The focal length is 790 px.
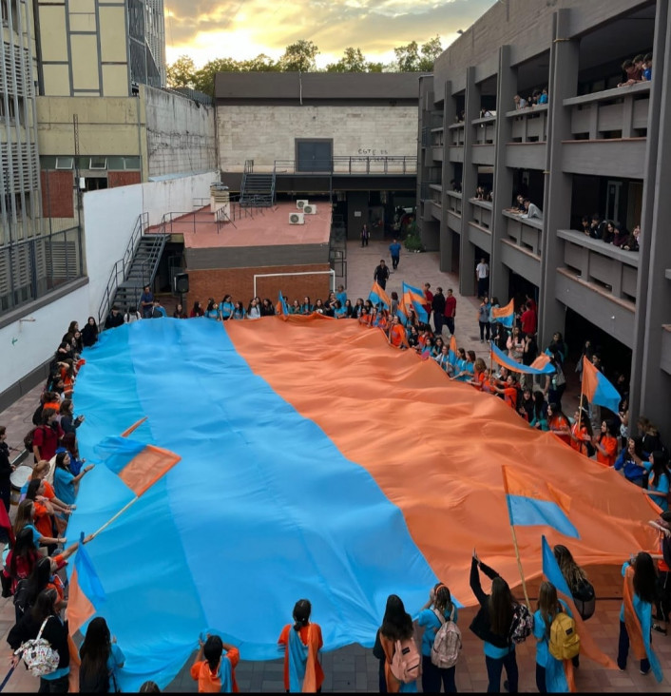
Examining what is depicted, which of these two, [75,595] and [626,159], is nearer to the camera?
[75,595]

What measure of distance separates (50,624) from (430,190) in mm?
36156

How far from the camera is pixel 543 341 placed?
750 inches

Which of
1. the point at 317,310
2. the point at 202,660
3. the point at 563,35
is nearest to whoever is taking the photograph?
the point at 202,660

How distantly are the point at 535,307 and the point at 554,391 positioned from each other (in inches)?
242

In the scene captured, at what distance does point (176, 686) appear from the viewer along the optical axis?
7.84m

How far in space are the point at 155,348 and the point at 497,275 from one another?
11.6 metres

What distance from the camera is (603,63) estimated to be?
21906 millimetres

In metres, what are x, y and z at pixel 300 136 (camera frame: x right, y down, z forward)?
(-2.14, -13.07, 48.88)

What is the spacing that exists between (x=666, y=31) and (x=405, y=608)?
9693 mm

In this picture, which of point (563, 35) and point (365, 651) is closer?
point (365, 651)

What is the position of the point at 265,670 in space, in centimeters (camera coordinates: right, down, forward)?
(-71, 329, 805)

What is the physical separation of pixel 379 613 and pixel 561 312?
41.7ft

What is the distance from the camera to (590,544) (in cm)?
882

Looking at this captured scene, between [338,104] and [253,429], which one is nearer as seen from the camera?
[253,429]

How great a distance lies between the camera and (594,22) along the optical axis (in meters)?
15.8

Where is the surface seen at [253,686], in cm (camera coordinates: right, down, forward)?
(-81, 333, 778)

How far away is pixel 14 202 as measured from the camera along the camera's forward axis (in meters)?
29.7

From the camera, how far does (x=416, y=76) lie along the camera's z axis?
4800 cm

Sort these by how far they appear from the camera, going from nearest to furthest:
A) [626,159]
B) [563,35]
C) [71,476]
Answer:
1. [71,476]
2. [626,159]
3. [563,35]

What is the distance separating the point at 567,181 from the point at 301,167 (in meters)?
32.7

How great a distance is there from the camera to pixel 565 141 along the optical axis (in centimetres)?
1781

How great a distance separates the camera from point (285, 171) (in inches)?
1930
